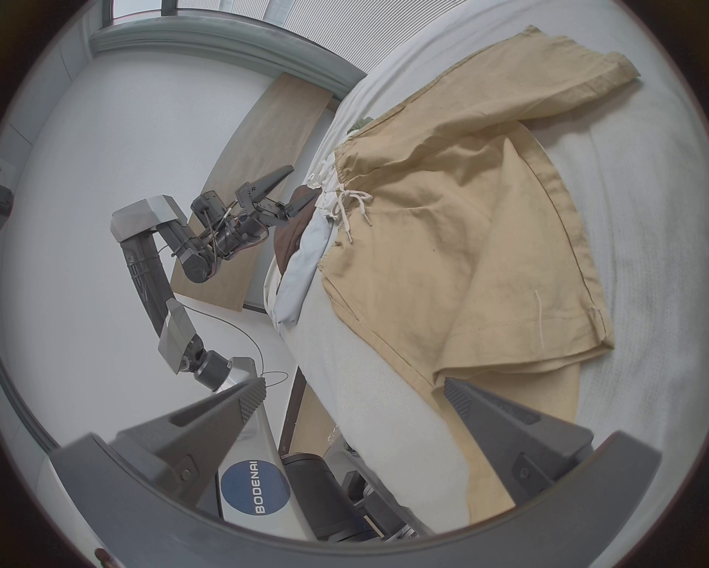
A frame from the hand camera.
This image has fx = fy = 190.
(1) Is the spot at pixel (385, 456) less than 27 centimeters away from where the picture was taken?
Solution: yep
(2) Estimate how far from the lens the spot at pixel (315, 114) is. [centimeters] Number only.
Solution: 93.4
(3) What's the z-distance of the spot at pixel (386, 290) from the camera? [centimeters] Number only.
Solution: 22.0
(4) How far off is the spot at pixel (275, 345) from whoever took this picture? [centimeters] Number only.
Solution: 106.7
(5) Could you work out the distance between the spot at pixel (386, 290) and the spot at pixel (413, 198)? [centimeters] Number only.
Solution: 11.2
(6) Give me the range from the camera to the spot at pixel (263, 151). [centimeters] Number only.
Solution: 84.1
